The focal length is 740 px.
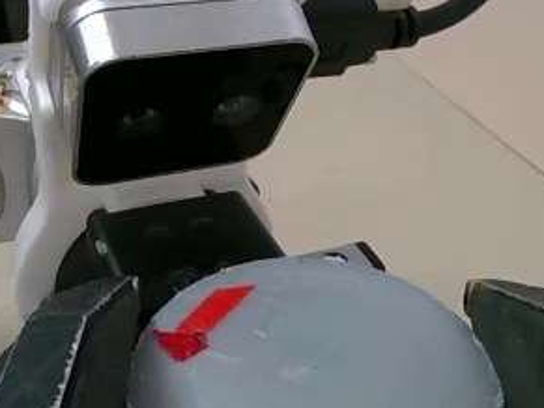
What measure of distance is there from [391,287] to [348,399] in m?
0.02

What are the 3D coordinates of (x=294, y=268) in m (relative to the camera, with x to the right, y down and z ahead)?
(0.004, 0.010, 0.112)

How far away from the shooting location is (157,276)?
5.93 inches

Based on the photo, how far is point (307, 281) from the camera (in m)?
0.11

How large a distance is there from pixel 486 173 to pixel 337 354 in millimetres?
346

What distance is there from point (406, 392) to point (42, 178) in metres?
0.11

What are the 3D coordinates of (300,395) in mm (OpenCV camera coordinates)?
(3, 23, 87)

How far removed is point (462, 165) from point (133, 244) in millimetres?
302

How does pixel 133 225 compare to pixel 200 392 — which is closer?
pixel 200 392

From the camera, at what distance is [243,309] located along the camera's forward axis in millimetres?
101

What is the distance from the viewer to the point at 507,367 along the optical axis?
0.301 ft

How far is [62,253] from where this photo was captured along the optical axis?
0.568ft

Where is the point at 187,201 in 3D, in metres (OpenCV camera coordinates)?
(-0.019, -0.001, 0.172)

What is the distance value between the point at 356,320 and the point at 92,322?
3.6 centimetres

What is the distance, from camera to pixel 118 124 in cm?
13.4

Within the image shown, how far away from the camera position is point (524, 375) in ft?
0.29

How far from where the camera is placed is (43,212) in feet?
0.55

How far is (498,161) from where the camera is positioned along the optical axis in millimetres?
429

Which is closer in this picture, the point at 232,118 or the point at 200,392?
the point at 200,392

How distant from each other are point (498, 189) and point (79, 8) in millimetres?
321
